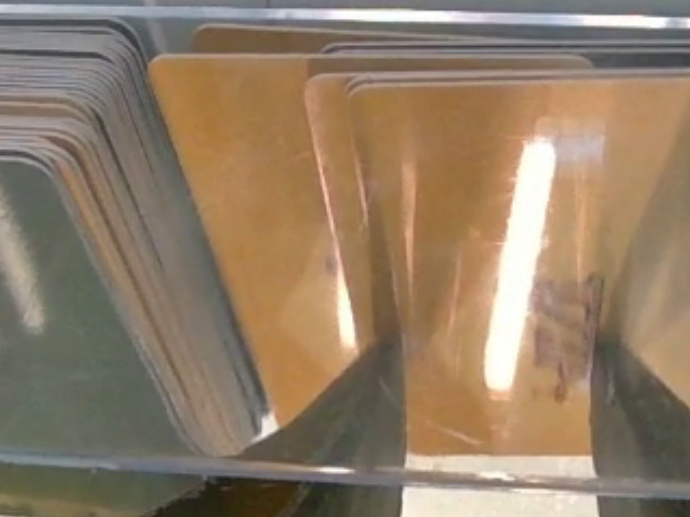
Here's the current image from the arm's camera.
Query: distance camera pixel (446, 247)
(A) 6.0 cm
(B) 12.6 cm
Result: (B)
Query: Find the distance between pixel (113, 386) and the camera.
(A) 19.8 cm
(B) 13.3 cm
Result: (B)
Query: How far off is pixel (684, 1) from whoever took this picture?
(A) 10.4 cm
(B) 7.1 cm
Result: (A)
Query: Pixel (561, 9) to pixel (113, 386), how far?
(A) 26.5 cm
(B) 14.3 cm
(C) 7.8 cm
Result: (C)
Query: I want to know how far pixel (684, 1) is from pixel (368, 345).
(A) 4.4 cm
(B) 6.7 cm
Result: (B)
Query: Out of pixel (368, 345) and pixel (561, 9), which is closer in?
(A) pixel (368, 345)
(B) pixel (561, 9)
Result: (B)
